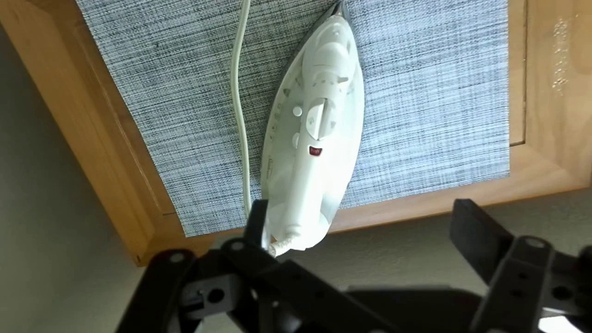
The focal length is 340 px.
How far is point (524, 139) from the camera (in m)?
0.417
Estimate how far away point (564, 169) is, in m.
0.430
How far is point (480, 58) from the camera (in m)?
0.380
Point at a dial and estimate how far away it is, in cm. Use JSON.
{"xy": [319, 119], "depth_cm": 28.6}
